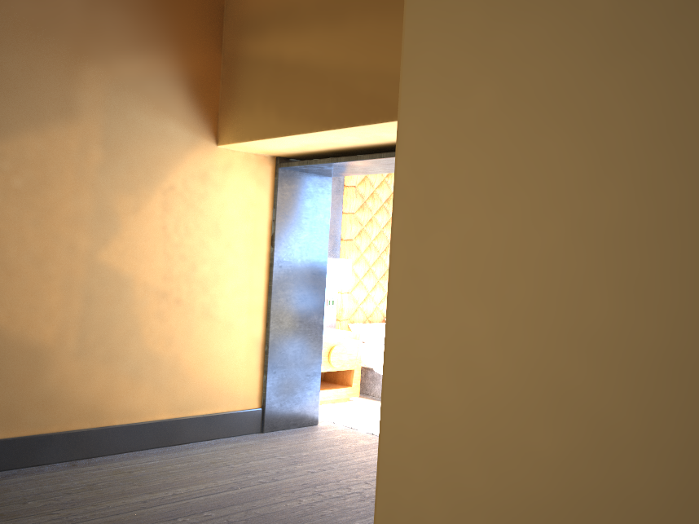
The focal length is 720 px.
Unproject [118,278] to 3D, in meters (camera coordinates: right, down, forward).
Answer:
(-1.56, 0.11, 4.86)

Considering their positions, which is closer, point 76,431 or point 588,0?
point 588,0

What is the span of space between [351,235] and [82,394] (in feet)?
12.6

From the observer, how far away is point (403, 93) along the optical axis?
818 mm

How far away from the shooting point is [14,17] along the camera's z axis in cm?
434

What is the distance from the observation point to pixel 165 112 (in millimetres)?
5060

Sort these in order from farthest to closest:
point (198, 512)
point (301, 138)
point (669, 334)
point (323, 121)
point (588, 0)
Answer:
1. point (301, 138)
2. point (323, 121)
3. point (198, 512)
4. point (588, 0)
5. point (669, 334)

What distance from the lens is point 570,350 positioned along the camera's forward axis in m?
0.66

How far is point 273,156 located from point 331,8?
59.3 inches

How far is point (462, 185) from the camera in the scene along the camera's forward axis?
753 millimetres

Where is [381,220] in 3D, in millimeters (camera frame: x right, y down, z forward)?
(366, -473, 8244)

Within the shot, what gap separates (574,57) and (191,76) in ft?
15.9

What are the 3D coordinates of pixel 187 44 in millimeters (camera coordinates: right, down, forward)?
(-1151, -1547, 5164)

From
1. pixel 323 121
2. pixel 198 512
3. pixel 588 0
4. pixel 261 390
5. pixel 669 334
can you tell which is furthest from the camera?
pixel 261 390

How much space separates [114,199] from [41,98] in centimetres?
76

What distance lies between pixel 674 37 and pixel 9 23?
4541 millimetres

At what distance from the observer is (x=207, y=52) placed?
5.28 m

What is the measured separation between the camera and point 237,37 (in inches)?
206

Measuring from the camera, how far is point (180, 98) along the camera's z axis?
5.14 m

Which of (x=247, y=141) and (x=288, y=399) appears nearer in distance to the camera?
(x=247, y=141)

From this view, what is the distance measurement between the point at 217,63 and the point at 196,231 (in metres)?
1.25

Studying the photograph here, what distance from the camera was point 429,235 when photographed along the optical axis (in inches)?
30.8

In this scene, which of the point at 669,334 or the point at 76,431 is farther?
the point at 76,431
